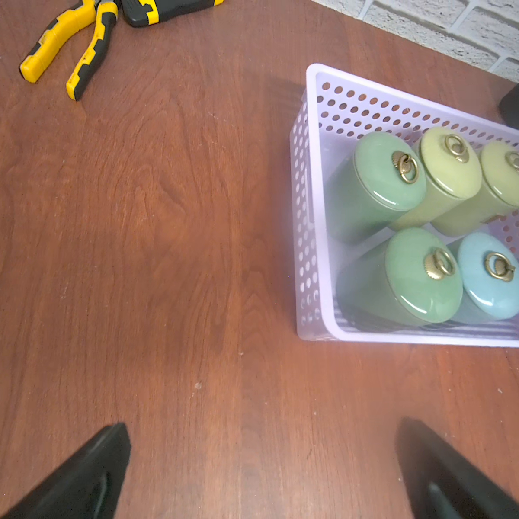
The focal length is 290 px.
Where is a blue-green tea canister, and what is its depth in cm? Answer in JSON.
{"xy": [489, 265], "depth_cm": 26.0}
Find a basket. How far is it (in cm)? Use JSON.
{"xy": [350, 107], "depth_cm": 34.1}
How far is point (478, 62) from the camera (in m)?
0.563
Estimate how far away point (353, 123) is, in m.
0.363
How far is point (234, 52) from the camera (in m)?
0.373
